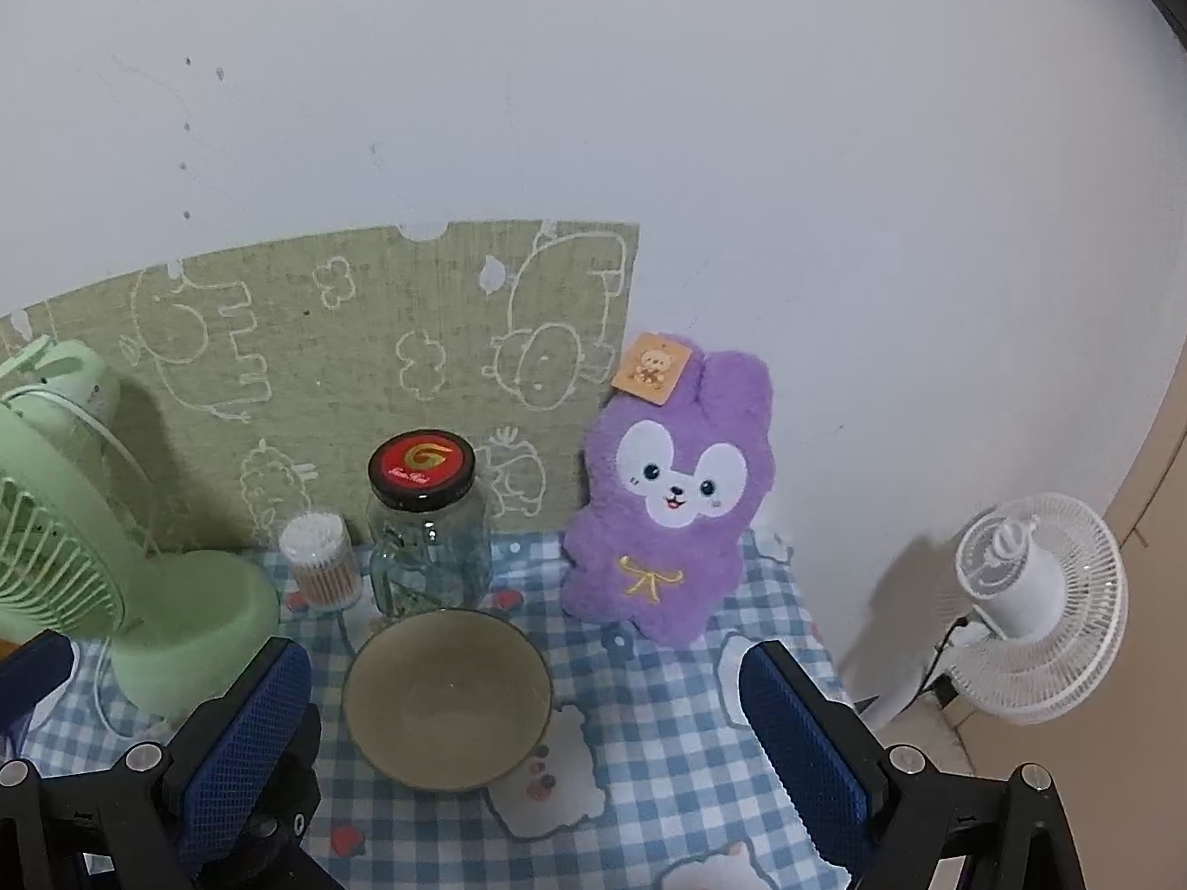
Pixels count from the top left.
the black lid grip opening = 70mm
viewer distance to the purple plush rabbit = 338mm
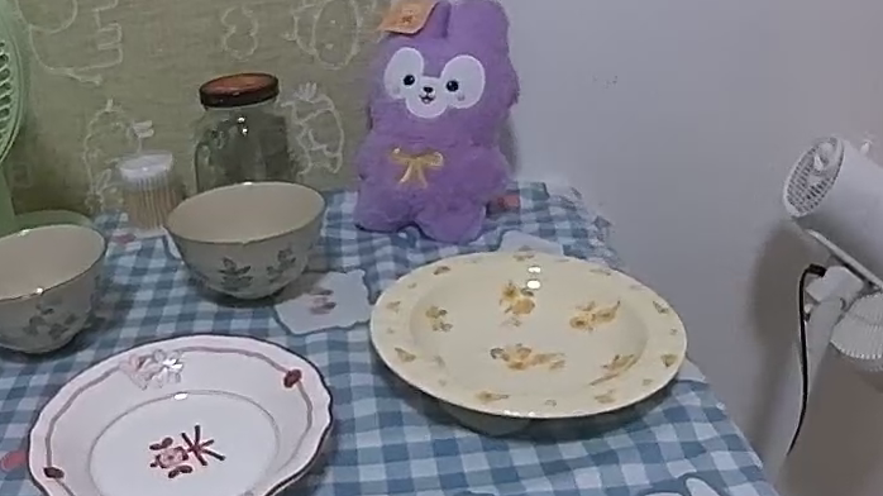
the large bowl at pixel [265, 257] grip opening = 102mm
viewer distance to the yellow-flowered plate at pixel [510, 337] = 532mm
